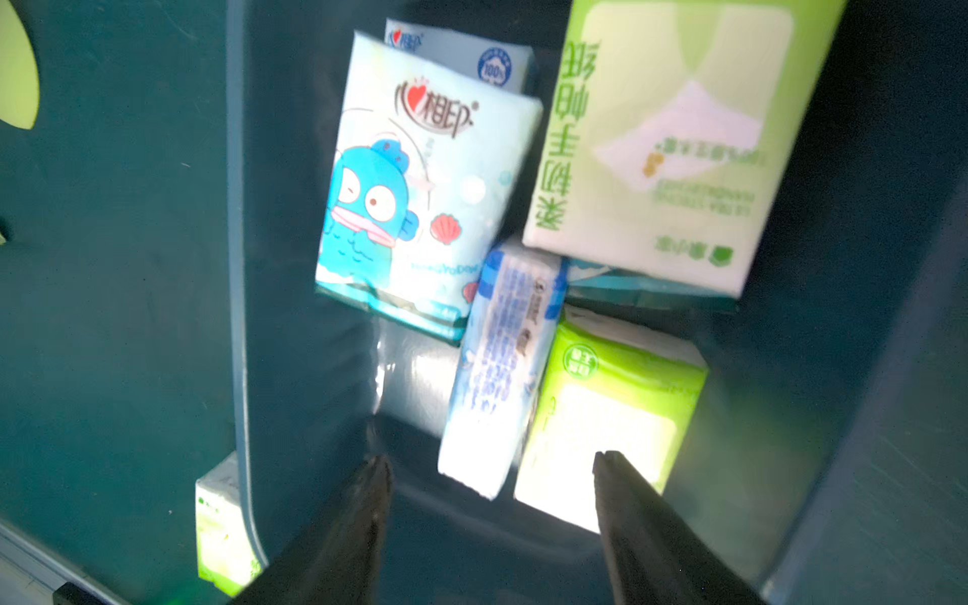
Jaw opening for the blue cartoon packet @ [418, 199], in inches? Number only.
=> 2.0
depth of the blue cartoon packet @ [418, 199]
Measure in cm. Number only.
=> 9.8
